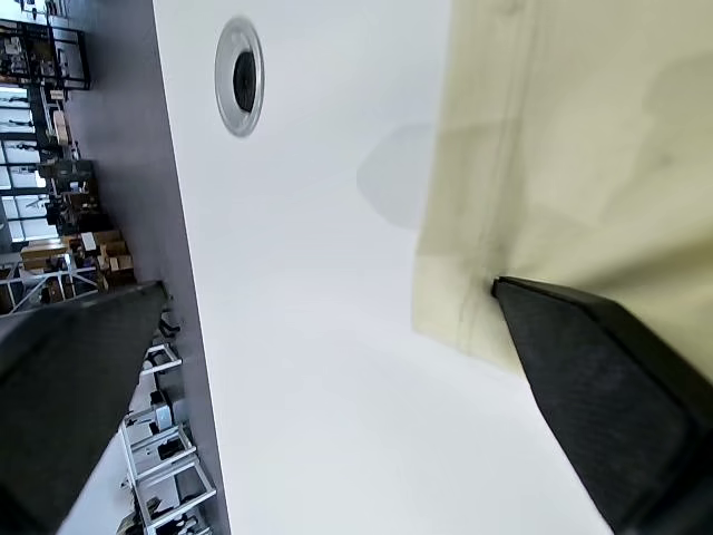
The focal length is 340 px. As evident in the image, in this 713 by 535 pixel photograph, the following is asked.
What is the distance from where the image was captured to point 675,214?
0.07 meters

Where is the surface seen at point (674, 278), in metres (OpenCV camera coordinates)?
(0.064, -0.001, 0.067)

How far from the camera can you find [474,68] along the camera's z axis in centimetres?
9.3

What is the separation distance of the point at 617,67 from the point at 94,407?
0.411ft

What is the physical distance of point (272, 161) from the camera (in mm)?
204

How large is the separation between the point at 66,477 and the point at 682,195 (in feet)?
0.41

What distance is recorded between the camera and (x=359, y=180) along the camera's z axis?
0.14 meters

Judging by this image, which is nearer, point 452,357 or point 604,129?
point 604,129

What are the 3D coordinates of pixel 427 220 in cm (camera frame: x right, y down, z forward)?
(2.4, -2.1, 11.5)

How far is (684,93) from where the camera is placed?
0.199 ft

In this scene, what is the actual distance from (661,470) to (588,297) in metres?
0.03

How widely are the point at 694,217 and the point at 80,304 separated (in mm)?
118

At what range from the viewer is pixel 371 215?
5.56 inches

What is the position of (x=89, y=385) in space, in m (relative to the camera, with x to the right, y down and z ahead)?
(-0.052, 0.020, 0.066)

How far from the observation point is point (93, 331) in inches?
2.64

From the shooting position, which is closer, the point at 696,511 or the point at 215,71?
the point at 696,511

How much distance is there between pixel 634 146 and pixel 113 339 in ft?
0.38

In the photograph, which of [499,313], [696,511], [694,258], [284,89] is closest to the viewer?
[696,511]

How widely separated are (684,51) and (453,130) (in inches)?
2.03

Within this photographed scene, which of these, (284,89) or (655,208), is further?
(284,89)

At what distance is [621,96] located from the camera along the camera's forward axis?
68mm

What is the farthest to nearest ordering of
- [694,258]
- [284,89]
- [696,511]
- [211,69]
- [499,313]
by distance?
[211,69], [284,89], [499,313], [694,258], [696,511]

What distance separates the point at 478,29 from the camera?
0.09 m
